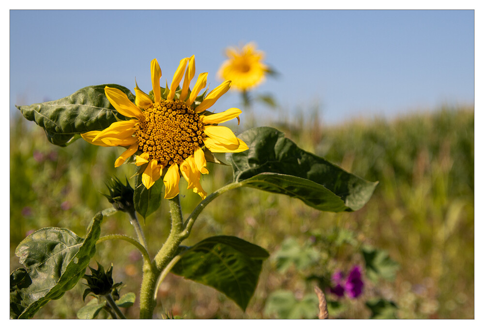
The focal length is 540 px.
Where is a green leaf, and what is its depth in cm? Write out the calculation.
Position in the image: (296, 173)
Edge pixels: (226, 154), (367, 201)
Span in pixels = sqrt((367 - 226)^2 + (201 - 154)^2) = 149 px
Real span: about 13.5 cm
Depth = focal length * real span / span in pixels = 540 * 13.5 / 149 = 48.9 cm
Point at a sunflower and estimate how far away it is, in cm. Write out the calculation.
Position in the image: (171, 128)
Edge pixels: (81, 134), (240, 112)
Span in pixels = sqrt((240 - 81)^2 + (134 - 112)^2) = 161 px
Real span: about 12.9 cm
Depth = focal length * real span / span in pixels = 540 * 12.9 / 161 = 43.3 cm
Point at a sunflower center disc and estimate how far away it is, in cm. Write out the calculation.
Position in the image: (169, 131)
Edge pixels: (136, 135), (203, 127)
Span in pixels = sqrt((203 - 136)^2 + (135 - 127)^2) = 67 px
Real span: about 5.4 cm
Depth = focal length * real span / span in pixels = 540 * 5.4 / 67 = 43.5 cm
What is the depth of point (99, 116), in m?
0.443
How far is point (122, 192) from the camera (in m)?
0.462
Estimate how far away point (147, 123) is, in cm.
43.2
